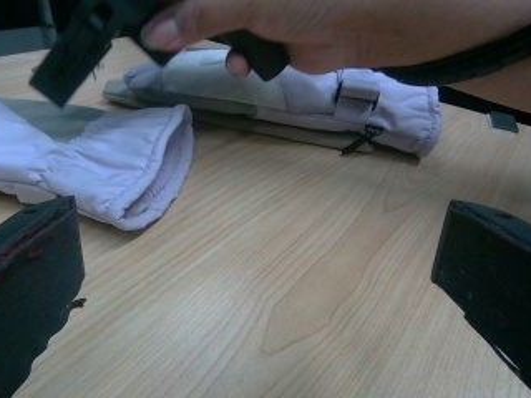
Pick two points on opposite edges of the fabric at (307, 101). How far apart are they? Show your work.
Real span ≈ 25.2 cm
Edges: (125, 75), (441, 120)
Apparent span = sqrt((441 - 125)^2 + (120 - 75)^2) = 319 px
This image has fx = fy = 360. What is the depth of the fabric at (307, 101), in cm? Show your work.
Distance = focal length * real span / apparent span = 360 * 25.2 / 319 = 28.4 cm
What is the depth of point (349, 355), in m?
0.14
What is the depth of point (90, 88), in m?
0.36
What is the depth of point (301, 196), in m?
0.23
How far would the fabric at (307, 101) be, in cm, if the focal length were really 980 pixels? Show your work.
Distance = focal length * real span / apparent span = 980 * 25.2 / 319 = 77.4 cm
